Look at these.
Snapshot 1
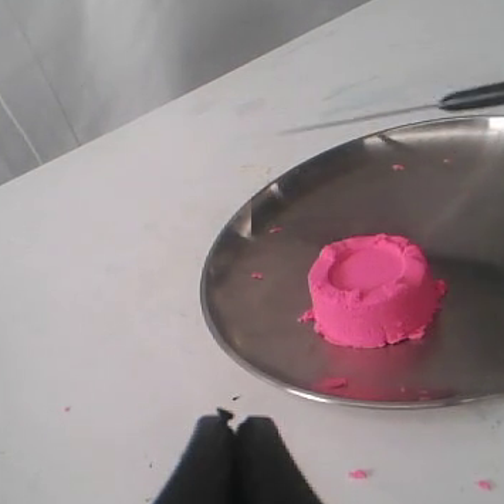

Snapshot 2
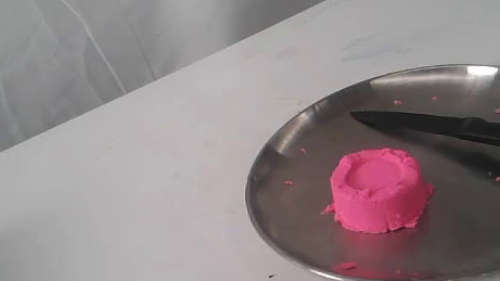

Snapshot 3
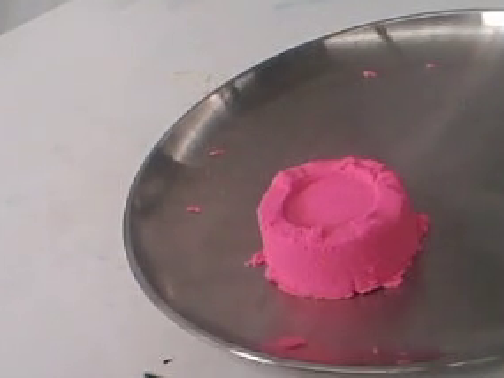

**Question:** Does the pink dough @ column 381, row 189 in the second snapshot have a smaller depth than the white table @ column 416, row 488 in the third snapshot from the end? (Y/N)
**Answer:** N

